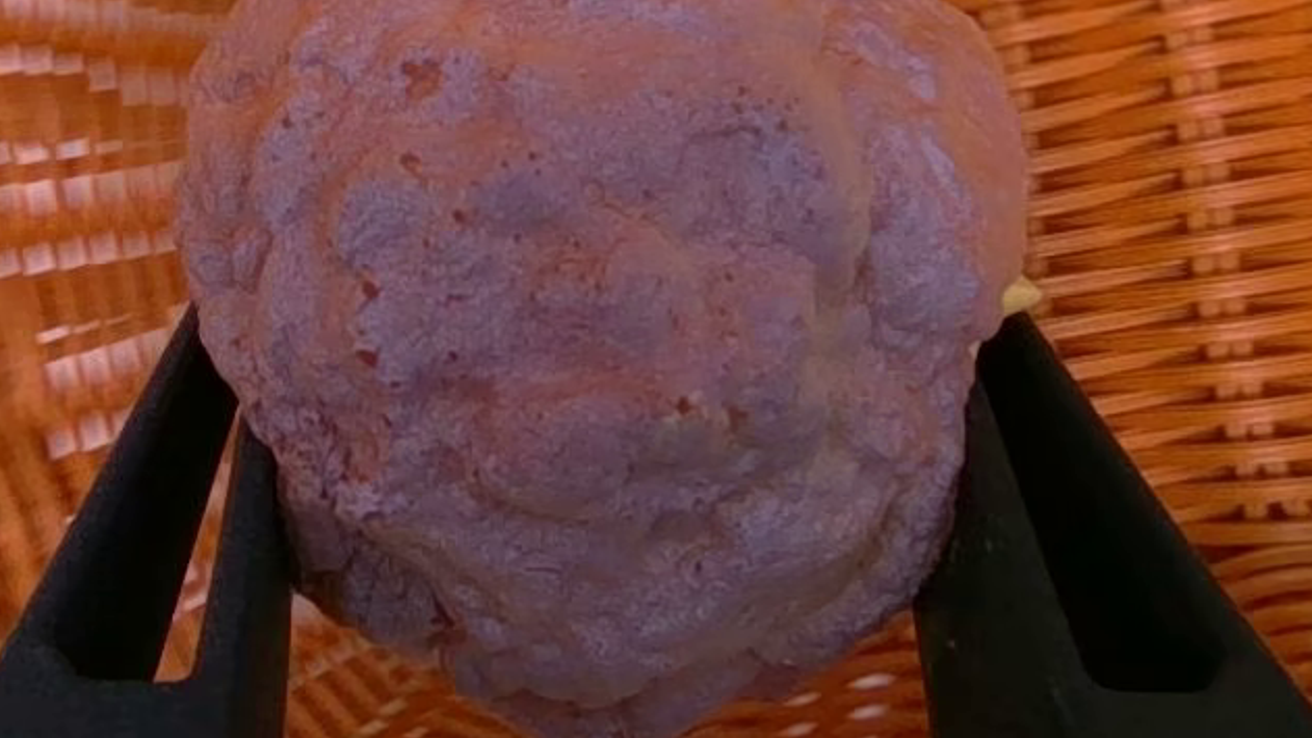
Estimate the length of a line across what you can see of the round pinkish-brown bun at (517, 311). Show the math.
Real size ≈ 6.3 cm
Opposite edges: (248, 419), (1013, 114)
Apparent size = sqrt((1013 - 248)^2 + (419 - 114)^2) = 824 px
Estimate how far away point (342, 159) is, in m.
0.094
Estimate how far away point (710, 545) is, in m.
0.096
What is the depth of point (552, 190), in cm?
8.9
